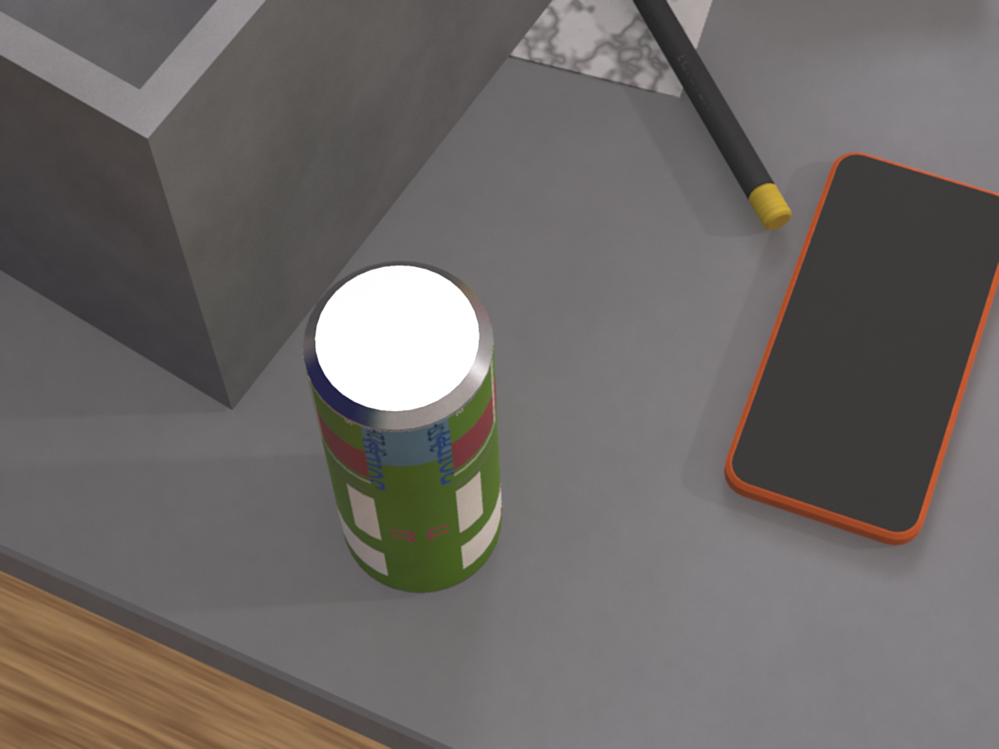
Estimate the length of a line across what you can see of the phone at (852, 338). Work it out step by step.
Physical size ≈ 6.8 cm
Endpoints: (778, 314), (969, 377)
Size in the image = √((969 − 778)² + (377 − 314)²) = 201 px
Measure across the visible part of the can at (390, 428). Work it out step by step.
Physical size ≈ 5.1 cm
Endpoints: (320, 435), (496, 419)
Size in the image = √((496 − 320)² + (435 − 419)²) = 177 px
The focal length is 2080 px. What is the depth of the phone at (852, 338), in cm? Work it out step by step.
Distance from the camera = focal length × physical size ÷ size in the image = 2080 × 6.8 ÷ 201 = 70.4 cm
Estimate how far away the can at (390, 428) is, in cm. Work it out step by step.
Distance from the camera = focal length × physical size ÷ size in the image = 2080 × 5.1 ÷ 177 = 59.9 cm
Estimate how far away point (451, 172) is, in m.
0.757
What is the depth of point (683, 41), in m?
0.766
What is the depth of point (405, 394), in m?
0.568
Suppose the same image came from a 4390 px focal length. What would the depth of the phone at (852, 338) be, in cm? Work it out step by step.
Distance from the camera = focal length × physical size ÷ size in the image = 4390 × 6.8 ÷ 201 = 148.5 cm
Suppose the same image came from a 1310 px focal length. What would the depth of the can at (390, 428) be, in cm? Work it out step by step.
Distance from the camera = focal length × physical size ÷ size in the image = 1310 × 5.1 ÷ 177 = 37.7 cm
